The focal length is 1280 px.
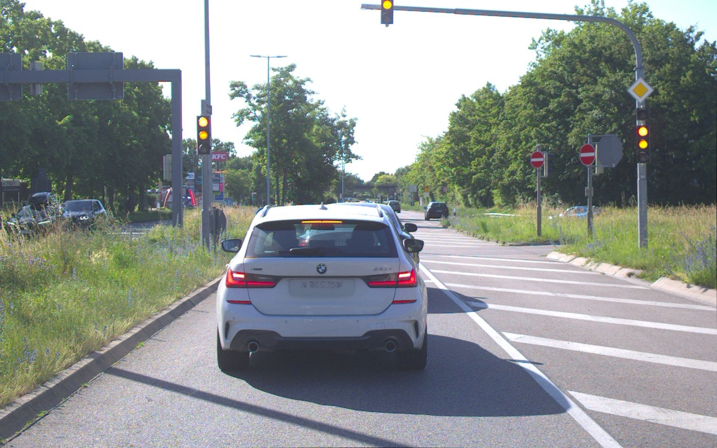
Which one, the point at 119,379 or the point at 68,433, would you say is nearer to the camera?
the point at 68,433

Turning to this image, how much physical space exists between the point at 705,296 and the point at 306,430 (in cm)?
1286

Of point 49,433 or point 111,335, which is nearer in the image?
point 49,433

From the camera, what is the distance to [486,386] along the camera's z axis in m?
10.5

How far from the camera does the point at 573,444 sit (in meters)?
8.07

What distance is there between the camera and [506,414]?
9.20 meters

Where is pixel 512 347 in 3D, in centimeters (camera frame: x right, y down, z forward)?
(161, 131, 1313)

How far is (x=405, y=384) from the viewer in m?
10.6

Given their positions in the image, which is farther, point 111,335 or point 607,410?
point 111,335

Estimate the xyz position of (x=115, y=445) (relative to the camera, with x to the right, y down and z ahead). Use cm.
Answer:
(-151, 141, 800)

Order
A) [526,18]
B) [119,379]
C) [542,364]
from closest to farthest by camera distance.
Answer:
1. [119,379]
2. [542,364]
3. [526,18]

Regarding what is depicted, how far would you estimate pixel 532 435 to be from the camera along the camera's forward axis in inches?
327

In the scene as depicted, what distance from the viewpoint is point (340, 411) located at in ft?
30.3

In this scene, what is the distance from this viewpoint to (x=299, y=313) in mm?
10338

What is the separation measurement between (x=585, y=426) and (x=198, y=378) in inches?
143

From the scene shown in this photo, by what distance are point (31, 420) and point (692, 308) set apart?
11767 mm

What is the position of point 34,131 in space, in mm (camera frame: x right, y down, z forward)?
(-19011, -5194, 75739)

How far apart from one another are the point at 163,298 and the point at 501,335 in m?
4.63

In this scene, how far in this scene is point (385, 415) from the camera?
9803 millimetres

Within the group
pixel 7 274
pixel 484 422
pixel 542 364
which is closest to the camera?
pixel 484 422

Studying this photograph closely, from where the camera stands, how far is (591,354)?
41.7 ft

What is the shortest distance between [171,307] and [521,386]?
6.72m

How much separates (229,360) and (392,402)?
1812mm
